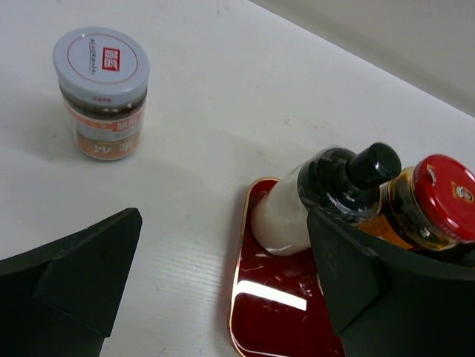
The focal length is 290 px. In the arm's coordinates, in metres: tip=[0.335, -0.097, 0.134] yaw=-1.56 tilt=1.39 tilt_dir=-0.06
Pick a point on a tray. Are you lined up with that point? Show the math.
Tray: at (260, 305)
Going straight down, the gripper lands at: (175, 264)
Gap right in the image ≈ 0.080 m
Gap up in the image ≈ -0.030 m
Image right, in the arm's axes = (cos(yaw), sin(yaw)) = (cos(-1.56), sin(-1.56)) = (0.011, -1.000)
Image up, in the arm's axes = (-sin(yaw), cos(yaw)) = (1.000, 0.011)
Move = gap right × image right + gap up × image up = 0.080 × (0.011, -1.000) + (-0.030) × (1.000, 0.011) = (-0.029, -0.080) m
Goal = tip + move = (0.335, -0.097) + (-0.029, -0.080) = (0.306, -0.177) m
Distance to move = √((-0.029)² + (-0.080)²) = 0.085 m
Lined up (within 0.02 m)? 0.085 ≥ 0.02, so no
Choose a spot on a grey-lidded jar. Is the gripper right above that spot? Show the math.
Grey-lidded jar: at (101, 89)
Going straight down, the gripper lands at: (175, 264)
Gap right in the image ≈ -0.076 m
Gap up in the image ≈ 0.086 m
Image right, in the arm's axes = (cos(yaw), sin(yaw)) = (cos(-1.56), sin(-1.56)) = (0.011, -1.000)
Image up, in the arm's axes = (-sin(yaw), cos(yaw)) = (1.000, 0.011)
Move = gap right × image right + gap up × image up = -0.076 × (0.011, -1.000) + 0.086 × (1.000, 0.011) = (0.085, 0.077) m
Goal = tip + move = (0.335, -0.097) + (0.085, 0.077) = (0.420, -0.020) m
Distance to move = √(0.085² + 0.077²) = 0.115 m
Lined up (within 0.02 m)? 0.115 ≥ 0.02, so no
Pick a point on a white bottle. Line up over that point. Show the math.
White bottle: at (285, 219)
Going straight down, the gripper lands at: (175, 264)
Gap right in the image ≈ 0.074 m
Gap up in the image ≈ 0.028 m
Image right, in the arm's axes = (cos(yaw), sin(yaw)) = (cos(-1.56), sin(-1.56)) = (0.011, -1.000)
Image up, in the arm's axes = (-sin(yaw), cos(yaw)) = (1.000, 0.011)
Move = gap right × image right + gap up × image up = 0.074 × (0.011, -1.000) + 0.028 × (1.000, 0.011) = (0.029, -0.074) m
Goal = tip + move = (0.335, -0.097) + (0.029, -0.074) = (0.364, -0.171) m
Distance to move = √(0.029² + (-0.074)²) = 0.079 m
Lined up before moving (within 0.02 m)? 0.079 ≥ 0.02, so no
